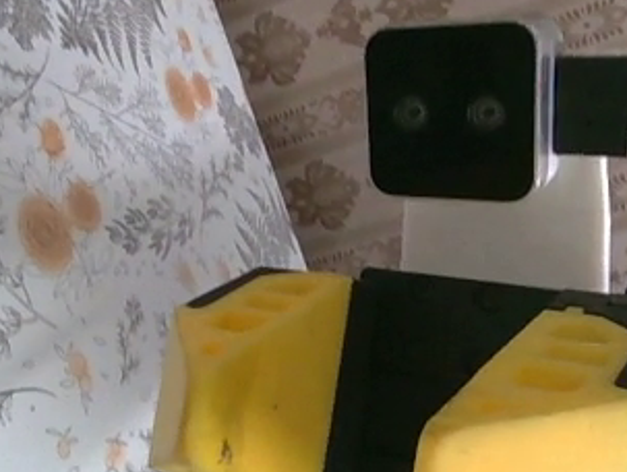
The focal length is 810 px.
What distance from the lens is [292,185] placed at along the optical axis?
0.76 metres

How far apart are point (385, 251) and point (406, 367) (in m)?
0.56

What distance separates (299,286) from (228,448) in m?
0.05

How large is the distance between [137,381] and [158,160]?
15.6 cm

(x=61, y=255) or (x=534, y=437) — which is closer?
(x=534, y=437)

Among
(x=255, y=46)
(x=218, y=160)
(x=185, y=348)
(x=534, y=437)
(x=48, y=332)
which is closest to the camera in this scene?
(x=534, y=437)

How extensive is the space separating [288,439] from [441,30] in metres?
0.10

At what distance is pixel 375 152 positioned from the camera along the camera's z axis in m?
0.20

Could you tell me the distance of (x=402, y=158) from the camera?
200 mm

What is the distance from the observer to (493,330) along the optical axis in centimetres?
18.5

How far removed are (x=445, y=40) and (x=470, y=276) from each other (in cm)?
5.8

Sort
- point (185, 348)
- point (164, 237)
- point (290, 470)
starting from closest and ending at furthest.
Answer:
point (185, 348) < point (290, 470) < point (164, 237)

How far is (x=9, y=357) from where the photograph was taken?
1.104 feet

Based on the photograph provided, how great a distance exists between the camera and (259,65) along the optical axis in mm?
742

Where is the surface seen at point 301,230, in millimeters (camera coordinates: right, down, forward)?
(-13, -5, 769)

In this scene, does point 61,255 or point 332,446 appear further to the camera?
point 61,255

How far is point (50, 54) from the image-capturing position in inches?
16.87

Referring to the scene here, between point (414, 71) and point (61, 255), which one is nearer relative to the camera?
point (414, 71)

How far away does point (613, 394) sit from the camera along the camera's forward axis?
121 mm

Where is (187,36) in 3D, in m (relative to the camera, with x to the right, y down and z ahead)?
(-0.097, -0.152, 0.613)

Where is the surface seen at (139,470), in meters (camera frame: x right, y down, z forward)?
(-0.089, 0.120, 0.404)

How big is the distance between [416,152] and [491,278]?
0.04m

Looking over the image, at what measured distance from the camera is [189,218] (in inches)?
21.06
